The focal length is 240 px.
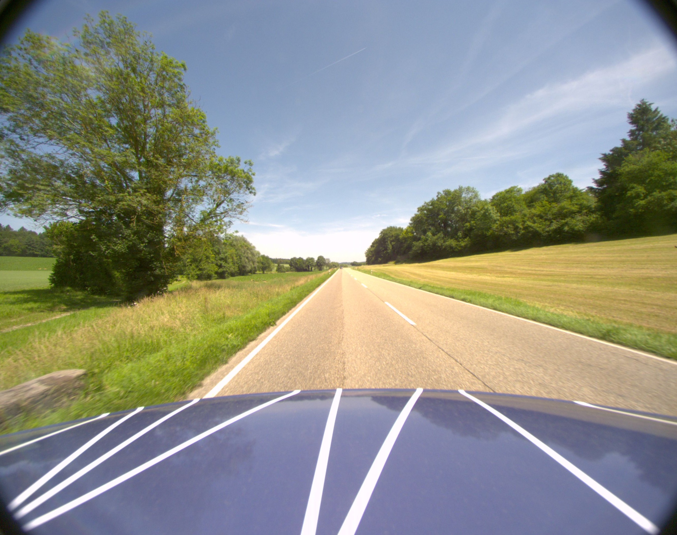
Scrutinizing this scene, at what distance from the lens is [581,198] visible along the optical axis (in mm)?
58358

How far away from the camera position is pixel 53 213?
1462cm

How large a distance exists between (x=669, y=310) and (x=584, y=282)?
895 centimetres

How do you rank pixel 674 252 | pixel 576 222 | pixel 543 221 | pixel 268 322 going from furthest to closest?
pixel 543 221, pixel 576 222, pixel 674 252, pixel 268 322

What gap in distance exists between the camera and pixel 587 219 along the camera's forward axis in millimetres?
48965

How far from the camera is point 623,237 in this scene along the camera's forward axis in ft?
140

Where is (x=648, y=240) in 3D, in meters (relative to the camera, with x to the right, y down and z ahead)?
(46.35, -4.44, 35.68)

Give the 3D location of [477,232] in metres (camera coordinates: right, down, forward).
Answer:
(40.76, -11.24, 70.42)

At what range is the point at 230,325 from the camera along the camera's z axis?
8.33 m

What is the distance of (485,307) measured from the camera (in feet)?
31.5

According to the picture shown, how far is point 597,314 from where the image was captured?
414 inches

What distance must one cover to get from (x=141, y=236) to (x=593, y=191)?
79.1 m

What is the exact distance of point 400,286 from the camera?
21.0m

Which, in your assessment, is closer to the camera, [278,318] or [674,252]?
[278,318]

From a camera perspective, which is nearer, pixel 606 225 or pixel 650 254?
pixel 650 254

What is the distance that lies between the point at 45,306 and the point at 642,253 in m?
53.5

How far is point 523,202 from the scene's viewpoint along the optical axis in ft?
233

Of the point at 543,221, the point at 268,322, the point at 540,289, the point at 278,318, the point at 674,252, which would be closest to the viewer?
the point at 268,322

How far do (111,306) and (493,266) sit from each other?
43.6m

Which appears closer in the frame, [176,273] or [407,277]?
[176,273]

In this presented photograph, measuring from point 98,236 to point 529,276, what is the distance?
3887 centimetres

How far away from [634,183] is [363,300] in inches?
2349

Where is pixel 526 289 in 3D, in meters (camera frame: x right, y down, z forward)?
(13.83, 1.42, 17.61)
